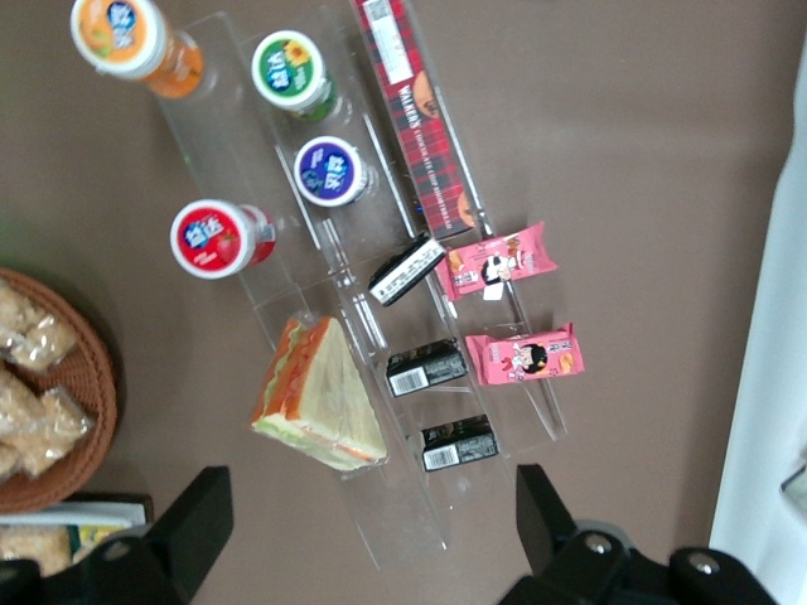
Q1. The pink snack packet at column 550, row 353 — how far ahead of the fingertips along the approach axis, in inches? Leave out the unit.
A1. 14.4

Q2. sideways offset the pink snack packet at column 550, row 353 vs gripper
Give it in inches. Leave out the unit. Positive means left.
A2. -6.3

Q3. How far ahead, along the approach direction, is the sandwich at column 315, row 409 from the gripper fingers, in inches? Leave out the unit.
A3. 7.3

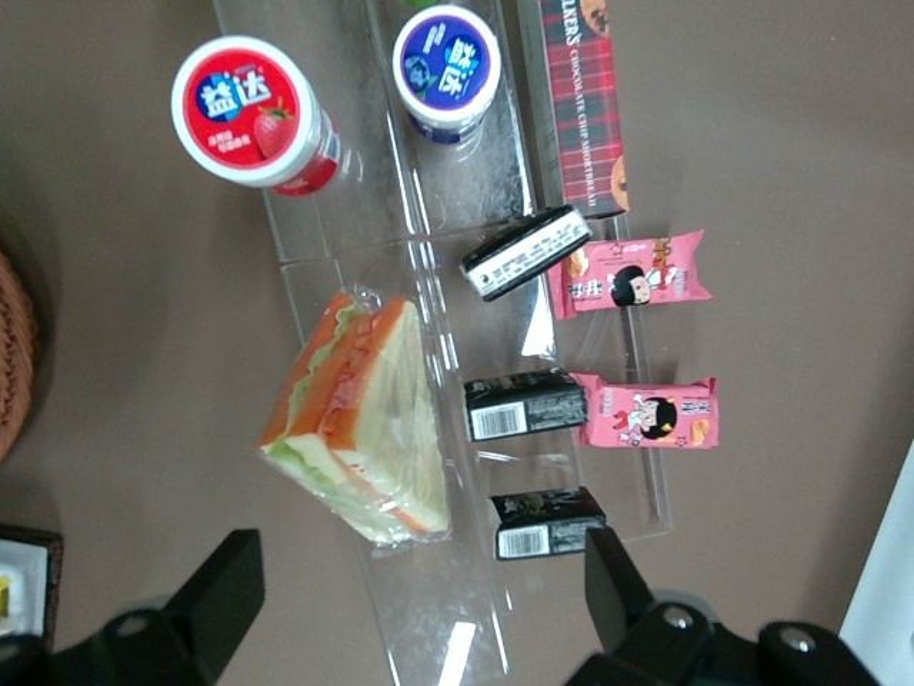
Q4. The wicker basket at column 17, row 320 — how far ahead of the fingertips along the approach axis, in inches? Leave out the unit.
A4. 9.4

Q5. sideways offset the pink snack packet at column 604, row 275 vs gripper
Give it in inches. Leave out the unit. Positive means left.
A5. -4.4

Q6. How far ahead, along the approach direction, is the pink snack packet at column 604, row 275 from the gripper fingers, in inches? Leave out the unit.
A6. 10.1

